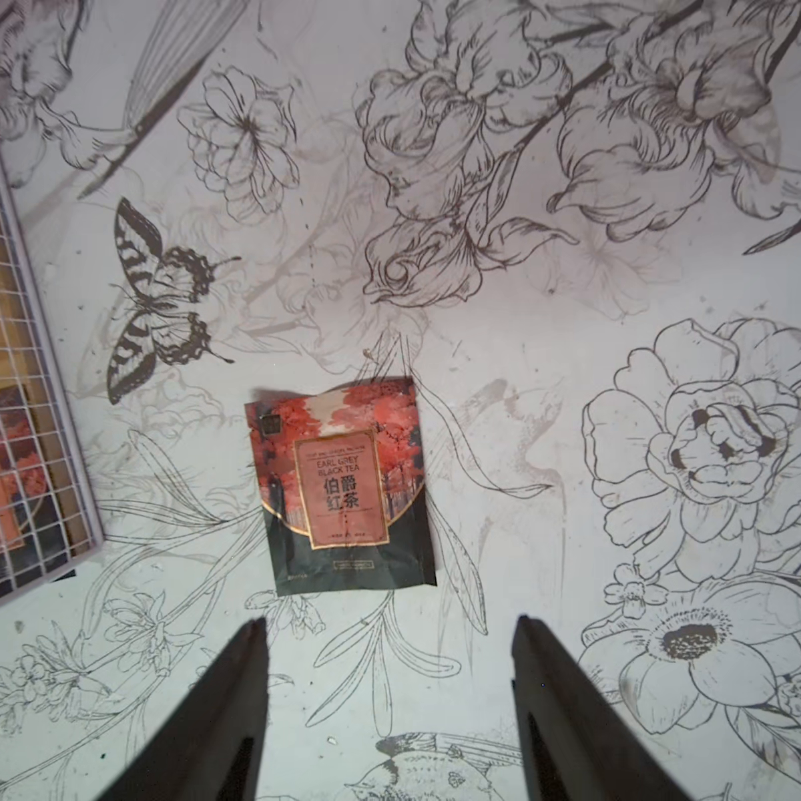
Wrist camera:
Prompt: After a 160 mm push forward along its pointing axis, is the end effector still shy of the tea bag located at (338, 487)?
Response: No

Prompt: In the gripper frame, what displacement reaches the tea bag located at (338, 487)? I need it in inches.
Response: 1.0 in to the left, 1.6 in down, 4.1 in forward

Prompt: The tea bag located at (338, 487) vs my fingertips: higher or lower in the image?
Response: Higher

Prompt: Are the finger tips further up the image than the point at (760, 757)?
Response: Yes

